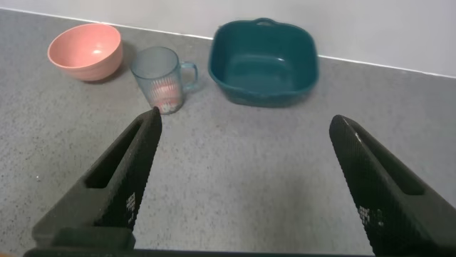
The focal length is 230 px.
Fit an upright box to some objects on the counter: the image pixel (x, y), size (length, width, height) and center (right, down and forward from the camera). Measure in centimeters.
- clear glass mug: [156, 71]; [10.5, 9.0, 10.8]; [-11.8, -9.1, 45.1] cm

